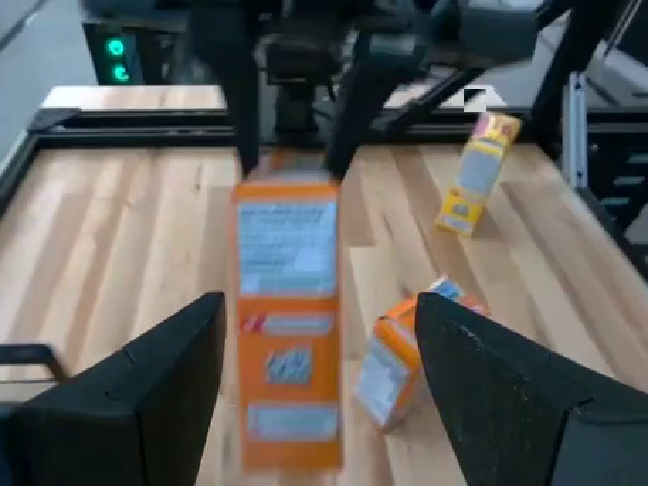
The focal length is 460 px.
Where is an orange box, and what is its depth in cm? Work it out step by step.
Location: (287, 201)
Edge pixels: (237, 320), (337, 319)
Size in pixels = √((337 - 237)² + (320 - 319)²) = 100 px
True size ≈ 3.9 cm
Depth = focal length × true size / size in pixels = 460 × 3.9 / 100 = 17.9 cm
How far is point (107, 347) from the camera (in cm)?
42.8
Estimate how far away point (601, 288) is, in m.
0.490
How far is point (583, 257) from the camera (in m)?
0.522
